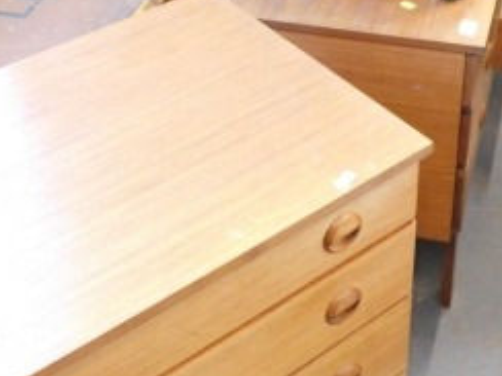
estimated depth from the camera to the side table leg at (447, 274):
2.99 m.
